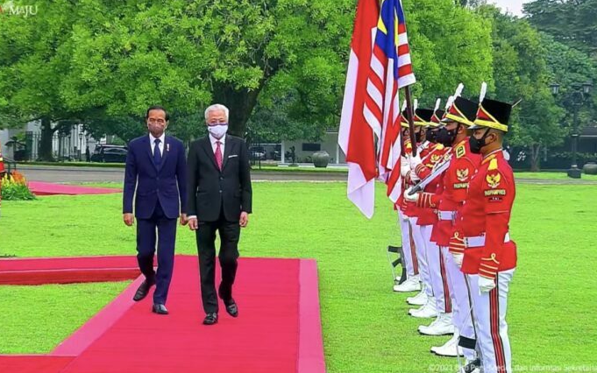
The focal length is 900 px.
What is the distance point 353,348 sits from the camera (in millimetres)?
7862

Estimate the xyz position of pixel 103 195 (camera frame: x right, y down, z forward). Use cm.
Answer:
(-558, 26, 2581)

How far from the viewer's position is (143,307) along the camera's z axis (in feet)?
29.6

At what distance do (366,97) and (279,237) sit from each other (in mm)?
8965

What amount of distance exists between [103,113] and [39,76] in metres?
8.35

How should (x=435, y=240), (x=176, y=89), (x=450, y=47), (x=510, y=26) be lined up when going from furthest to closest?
(x=510, y=26) → (x=450, y=47) → (x=176, y=89) → (x=435, y=240)

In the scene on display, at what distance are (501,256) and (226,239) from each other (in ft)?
11.1

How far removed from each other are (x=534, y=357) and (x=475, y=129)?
2.58 metres

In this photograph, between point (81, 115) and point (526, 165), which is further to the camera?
point (526, 165)

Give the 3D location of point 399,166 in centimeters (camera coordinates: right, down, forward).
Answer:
(93, -18, 830)

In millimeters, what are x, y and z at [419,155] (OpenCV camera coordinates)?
(1284, -330, 9562)

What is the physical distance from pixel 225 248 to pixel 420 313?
87.1 inches

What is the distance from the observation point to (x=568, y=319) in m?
9.42

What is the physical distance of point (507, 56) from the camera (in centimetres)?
5953

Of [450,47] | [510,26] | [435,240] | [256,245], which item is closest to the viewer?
[435,240]

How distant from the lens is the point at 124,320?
27.2 ft

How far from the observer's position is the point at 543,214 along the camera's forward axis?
76.0 feet

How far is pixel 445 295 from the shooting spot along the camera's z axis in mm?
8553

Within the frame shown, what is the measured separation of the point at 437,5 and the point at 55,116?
19.0 metres

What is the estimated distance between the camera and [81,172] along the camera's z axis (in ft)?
132

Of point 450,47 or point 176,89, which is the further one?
point 450,47

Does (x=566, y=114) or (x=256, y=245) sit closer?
(x=256, y=245)

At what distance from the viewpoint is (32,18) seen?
1547 inches
